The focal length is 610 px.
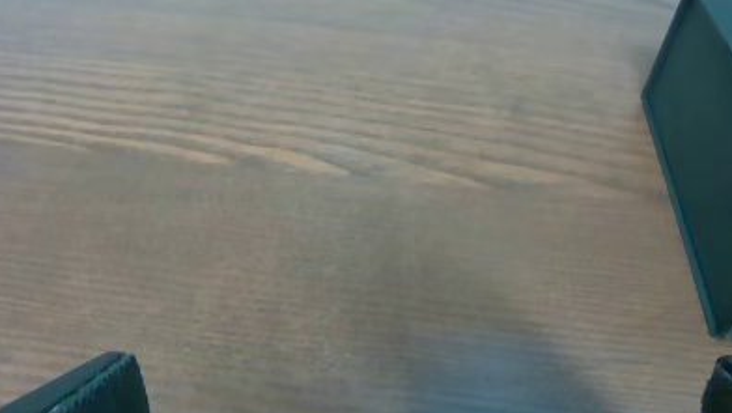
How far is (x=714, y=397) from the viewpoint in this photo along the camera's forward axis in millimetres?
89

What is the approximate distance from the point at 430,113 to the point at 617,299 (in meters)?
0.153

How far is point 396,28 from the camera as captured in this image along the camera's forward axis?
1.391 ft

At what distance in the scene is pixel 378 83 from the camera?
380mm

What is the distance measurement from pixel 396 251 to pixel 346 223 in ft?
0.098

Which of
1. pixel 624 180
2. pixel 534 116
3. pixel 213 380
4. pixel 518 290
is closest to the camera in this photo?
pixel 213 380

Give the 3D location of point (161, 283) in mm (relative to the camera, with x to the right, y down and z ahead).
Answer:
(-89, 33, 277)

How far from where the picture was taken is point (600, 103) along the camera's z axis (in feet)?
1.220

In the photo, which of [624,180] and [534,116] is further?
[534,116]

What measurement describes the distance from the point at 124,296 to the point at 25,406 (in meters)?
0.204

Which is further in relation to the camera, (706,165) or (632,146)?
(632,146)

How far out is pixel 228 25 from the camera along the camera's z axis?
0.419m

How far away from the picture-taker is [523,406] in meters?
0.240

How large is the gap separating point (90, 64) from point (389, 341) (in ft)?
0.855

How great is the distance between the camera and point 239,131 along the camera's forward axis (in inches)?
13.61

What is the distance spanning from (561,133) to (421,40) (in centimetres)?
12.4

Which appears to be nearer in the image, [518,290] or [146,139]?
[518,290]

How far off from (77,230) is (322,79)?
0.164 m

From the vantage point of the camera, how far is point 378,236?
0.297 m

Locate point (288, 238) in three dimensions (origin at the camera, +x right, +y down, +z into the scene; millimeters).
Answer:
(-36, 15, 295)

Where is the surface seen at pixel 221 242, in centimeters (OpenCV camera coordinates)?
(-6.7, 1.6, 29.4)

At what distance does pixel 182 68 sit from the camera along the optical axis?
1.257 ft

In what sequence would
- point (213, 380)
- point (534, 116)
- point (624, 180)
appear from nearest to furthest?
point (213, 380), point (624, 180), point (534, 116)
